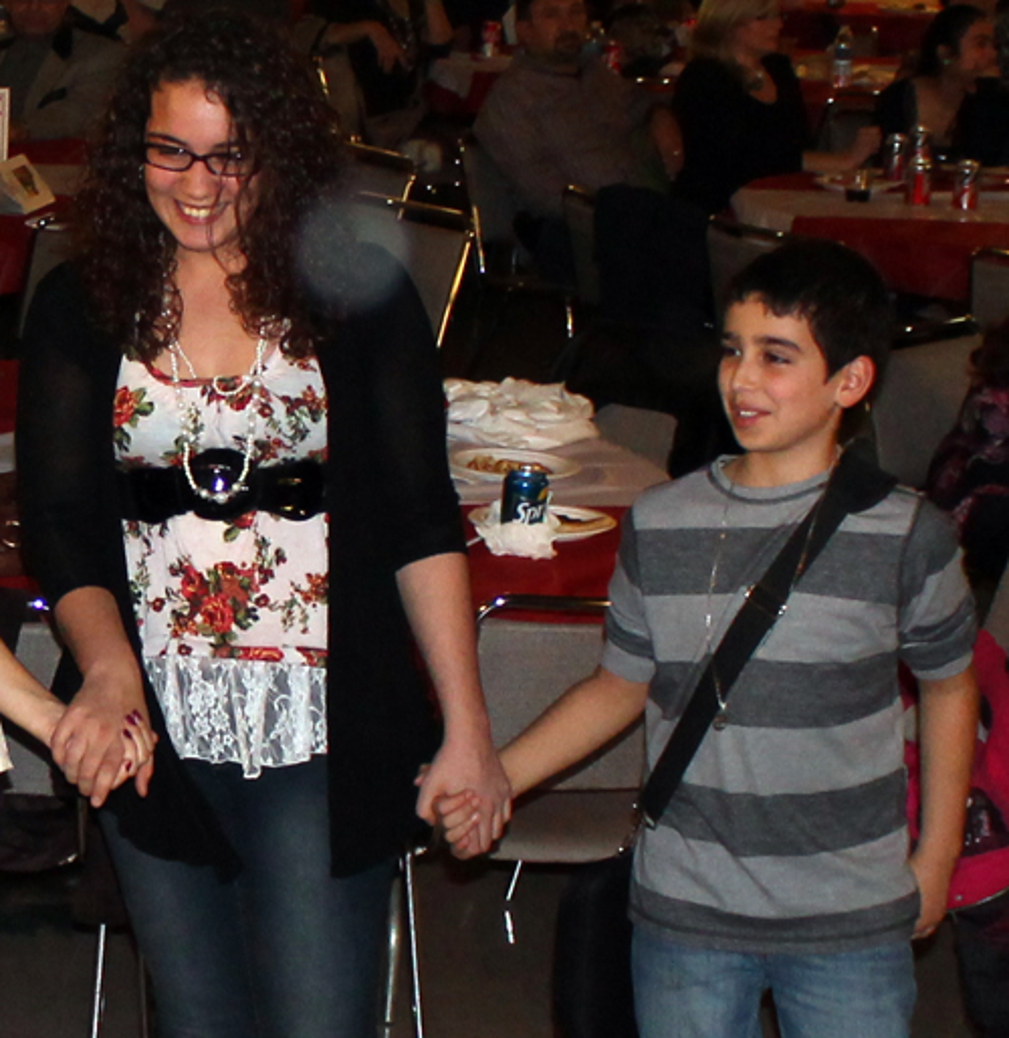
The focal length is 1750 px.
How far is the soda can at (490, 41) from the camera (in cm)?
1057.0
